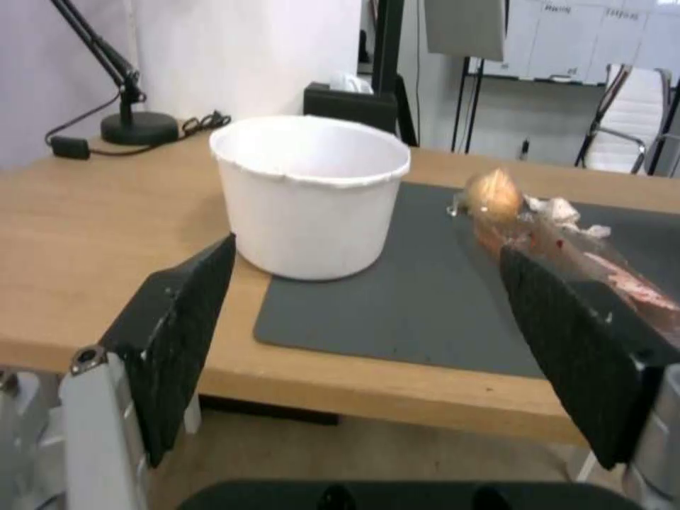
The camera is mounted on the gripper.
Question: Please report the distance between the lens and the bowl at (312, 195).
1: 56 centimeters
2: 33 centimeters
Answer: 2

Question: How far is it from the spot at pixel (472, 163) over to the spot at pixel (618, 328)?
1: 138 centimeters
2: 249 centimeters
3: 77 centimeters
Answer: 3

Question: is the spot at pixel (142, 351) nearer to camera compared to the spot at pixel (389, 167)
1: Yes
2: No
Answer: 1

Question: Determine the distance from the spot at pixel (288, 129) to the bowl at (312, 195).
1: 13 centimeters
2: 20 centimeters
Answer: 2

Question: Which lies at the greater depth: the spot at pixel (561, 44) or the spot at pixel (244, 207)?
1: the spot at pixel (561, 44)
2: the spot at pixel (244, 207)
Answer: 1

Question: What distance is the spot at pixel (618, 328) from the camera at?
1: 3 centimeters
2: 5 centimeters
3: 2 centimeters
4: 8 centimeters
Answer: 4

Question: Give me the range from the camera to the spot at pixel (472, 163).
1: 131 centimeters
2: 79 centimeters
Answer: 2

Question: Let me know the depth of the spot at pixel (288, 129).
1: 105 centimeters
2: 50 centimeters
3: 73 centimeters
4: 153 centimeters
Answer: 2

